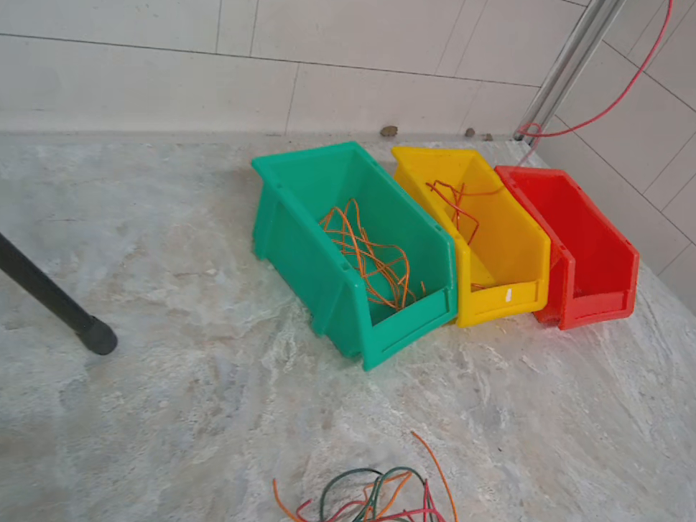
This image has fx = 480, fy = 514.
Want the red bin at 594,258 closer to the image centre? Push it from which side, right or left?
right
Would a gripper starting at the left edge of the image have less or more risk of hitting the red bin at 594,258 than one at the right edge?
less
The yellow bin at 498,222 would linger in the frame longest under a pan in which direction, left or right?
right
